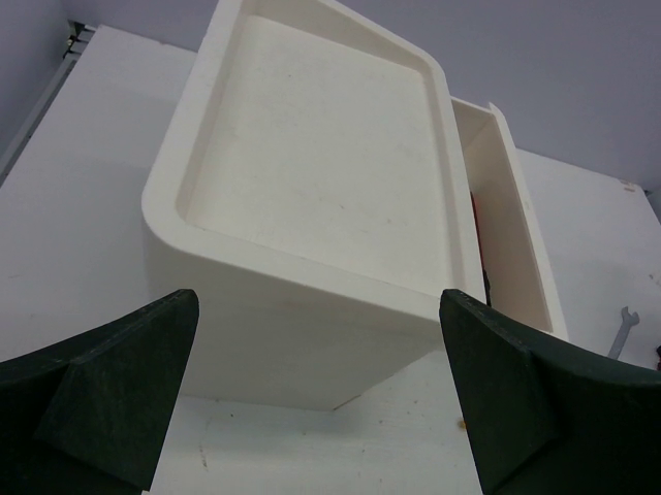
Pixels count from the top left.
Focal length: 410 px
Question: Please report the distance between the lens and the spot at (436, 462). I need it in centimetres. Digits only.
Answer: 42.7

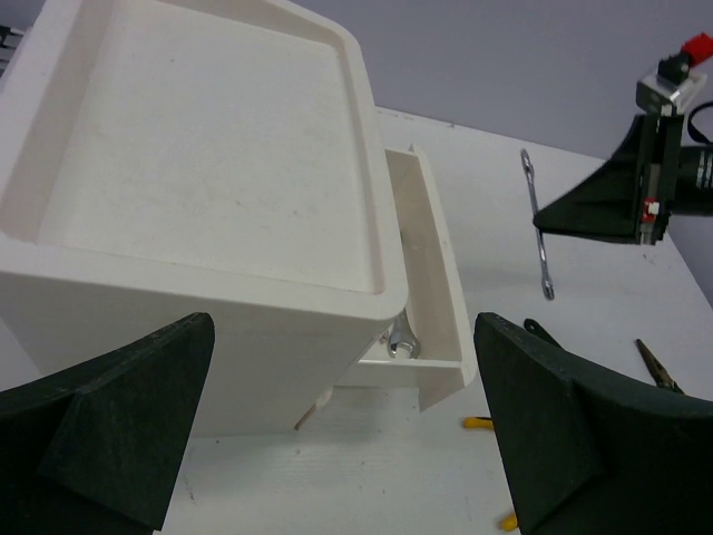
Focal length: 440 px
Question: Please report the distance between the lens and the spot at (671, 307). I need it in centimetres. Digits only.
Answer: 71.6

